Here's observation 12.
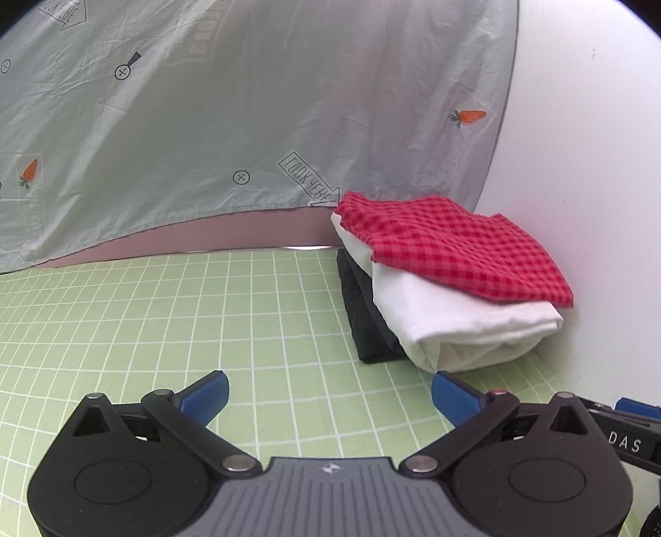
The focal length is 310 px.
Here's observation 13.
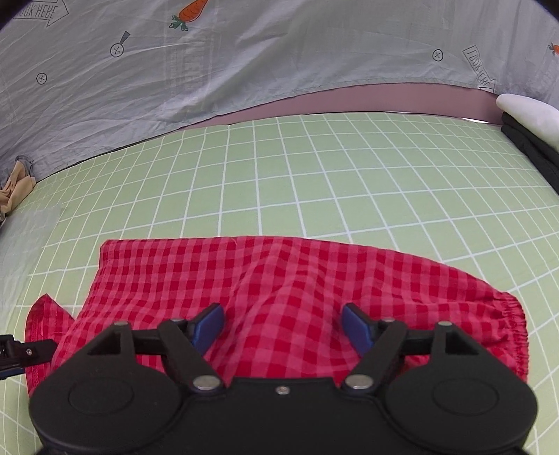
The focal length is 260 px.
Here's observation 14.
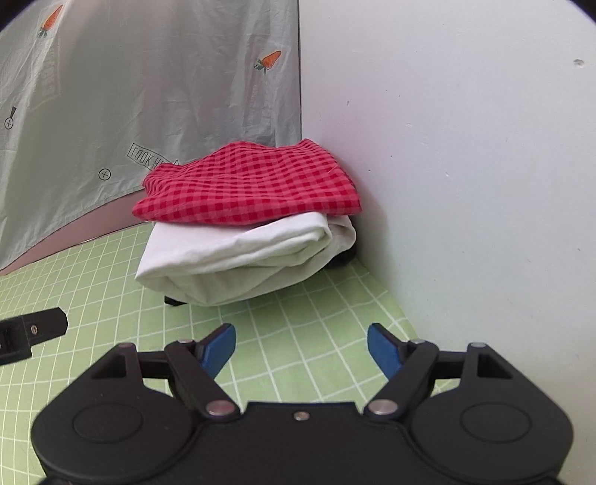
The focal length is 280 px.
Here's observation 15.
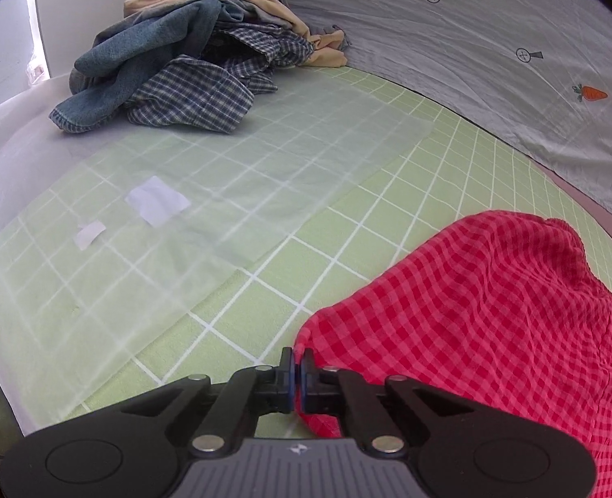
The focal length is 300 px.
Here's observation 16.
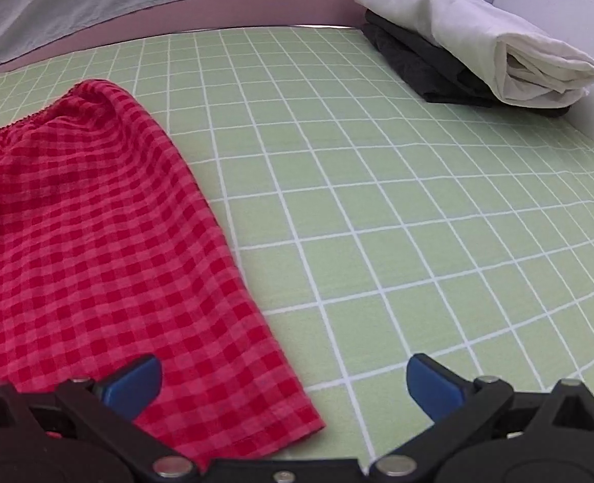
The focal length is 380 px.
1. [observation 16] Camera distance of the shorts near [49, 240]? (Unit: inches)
8.4
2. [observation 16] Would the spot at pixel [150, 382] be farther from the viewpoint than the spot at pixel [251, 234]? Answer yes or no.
no
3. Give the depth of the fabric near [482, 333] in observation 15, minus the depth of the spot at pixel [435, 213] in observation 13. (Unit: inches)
-1.4
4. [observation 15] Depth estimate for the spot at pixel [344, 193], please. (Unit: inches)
10.8
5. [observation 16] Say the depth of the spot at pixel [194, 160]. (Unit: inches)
11.2
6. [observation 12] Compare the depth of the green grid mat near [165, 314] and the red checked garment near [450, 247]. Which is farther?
green grid mat
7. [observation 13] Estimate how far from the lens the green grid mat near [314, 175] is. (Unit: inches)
10.9
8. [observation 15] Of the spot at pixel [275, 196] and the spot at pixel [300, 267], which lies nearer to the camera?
spot at pixel [300, 267]
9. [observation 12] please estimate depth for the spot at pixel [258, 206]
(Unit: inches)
20.5
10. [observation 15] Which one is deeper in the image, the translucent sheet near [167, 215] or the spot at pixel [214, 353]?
translucent sheet near [167, 215]
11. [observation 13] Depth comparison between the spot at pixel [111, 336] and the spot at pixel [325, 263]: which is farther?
spot at pixel [325, 263]
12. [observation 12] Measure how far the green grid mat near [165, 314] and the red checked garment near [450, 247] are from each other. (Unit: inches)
14.5
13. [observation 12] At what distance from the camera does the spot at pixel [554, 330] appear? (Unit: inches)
10.3
